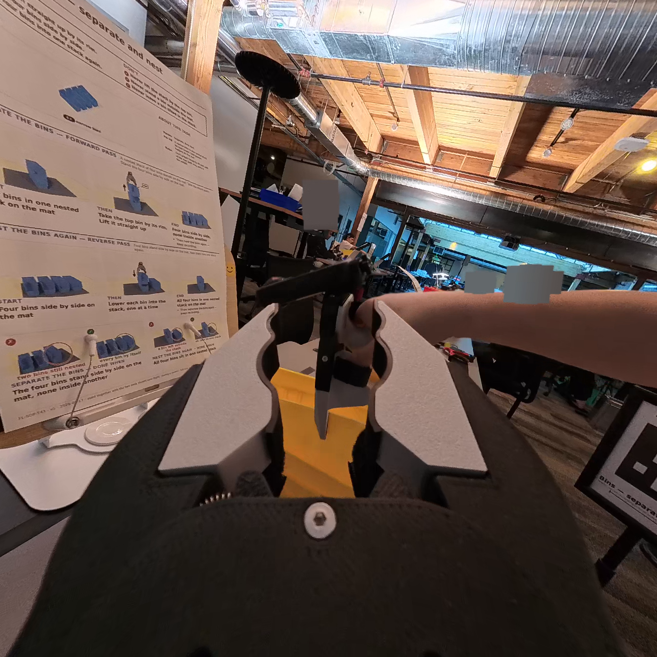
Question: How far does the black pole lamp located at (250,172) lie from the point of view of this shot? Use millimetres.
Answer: 1878 mm

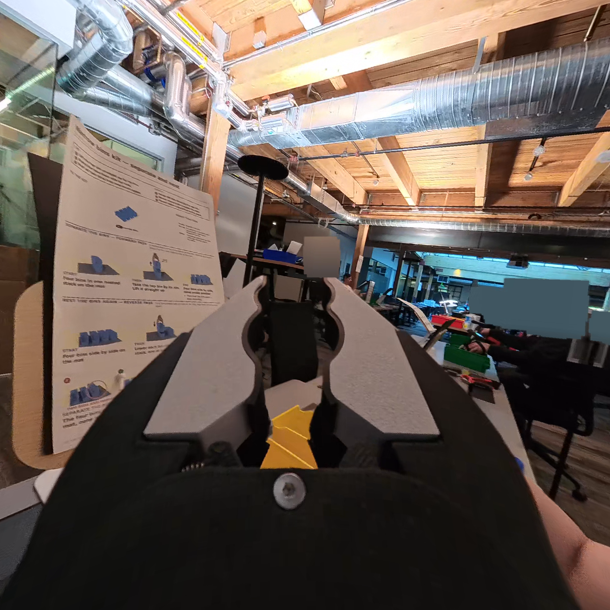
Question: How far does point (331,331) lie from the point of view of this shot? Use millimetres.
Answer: 105 mm

